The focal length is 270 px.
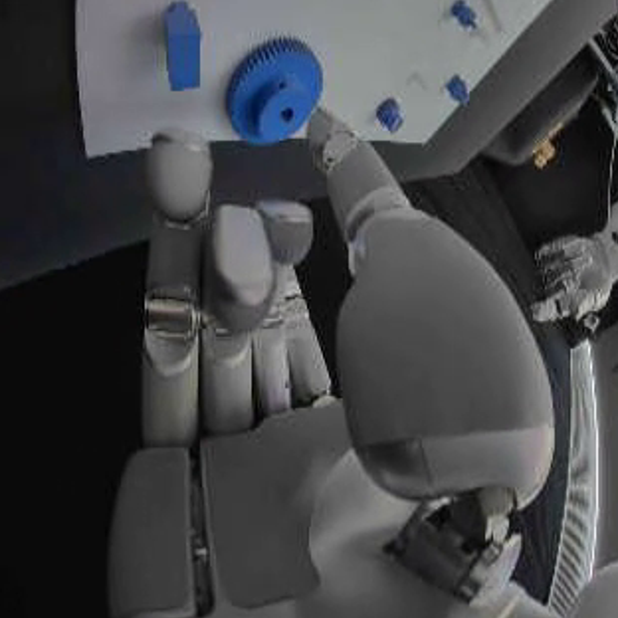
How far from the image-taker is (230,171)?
7.67 inches

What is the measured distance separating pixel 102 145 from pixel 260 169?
0.127m

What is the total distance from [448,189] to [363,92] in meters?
1.563

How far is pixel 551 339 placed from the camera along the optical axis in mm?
1716

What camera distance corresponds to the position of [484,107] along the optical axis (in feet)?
1.095

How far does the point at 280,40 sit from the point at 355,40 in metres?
0.055

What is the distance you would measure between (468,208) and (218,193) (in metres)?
1.769

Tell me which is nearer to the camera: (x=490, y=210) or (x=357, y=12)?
(x=357, y=12)

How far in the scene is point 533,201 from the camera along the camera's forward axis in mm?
1867

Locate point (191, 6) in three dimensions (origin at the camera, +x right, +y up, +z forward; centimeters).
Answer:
(-5.5, 10.0, 7.8)

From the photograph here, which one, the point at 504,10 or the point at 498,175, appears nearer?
the point at 504,10

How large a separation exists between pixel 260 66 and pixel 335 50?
0.186 feet

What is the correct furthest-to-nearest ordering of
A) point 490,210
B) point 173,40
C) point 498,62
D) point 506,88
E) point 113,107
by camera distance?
point 490,210 → point 506,88 → point 498,62 → point 113,107 → point 173,40

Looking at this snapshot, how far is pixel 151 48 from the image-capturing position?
0.085m

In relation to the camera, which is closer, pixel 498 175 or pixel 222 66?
pixel 222 66

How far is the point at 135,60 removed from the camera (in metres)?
0.085

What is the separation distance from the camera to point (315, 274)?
0.769 metres

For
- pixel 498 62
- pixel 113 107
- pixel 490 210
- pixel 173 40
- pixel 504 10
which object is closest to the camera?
pixel 173 40

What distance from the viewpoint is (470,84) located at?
0.774 feet

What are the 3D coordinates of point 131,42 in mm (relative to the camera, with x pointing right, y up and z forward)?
(-81, 87, 77)

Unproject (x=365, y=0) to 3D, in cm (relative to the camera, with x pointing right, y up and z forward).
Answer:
(3.0, 13.9, 10.7)

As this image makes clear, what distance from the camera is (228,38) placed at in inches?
3.92
